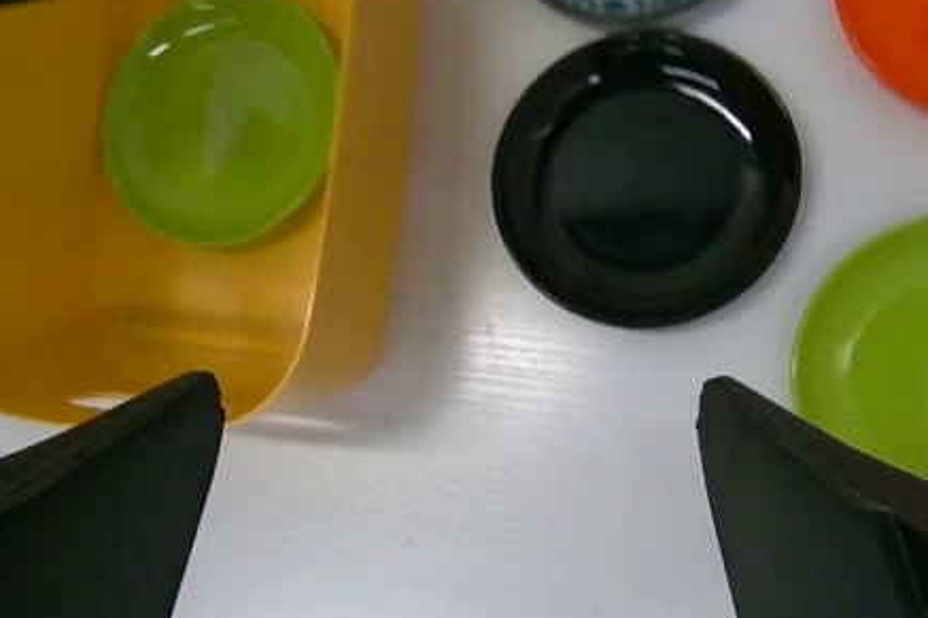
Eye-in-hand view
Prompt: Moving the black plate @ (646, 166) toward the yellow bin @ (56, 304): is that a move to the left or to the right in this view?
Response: left

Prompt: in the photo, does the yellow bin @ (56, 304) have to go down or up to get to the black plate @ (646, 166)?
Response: up

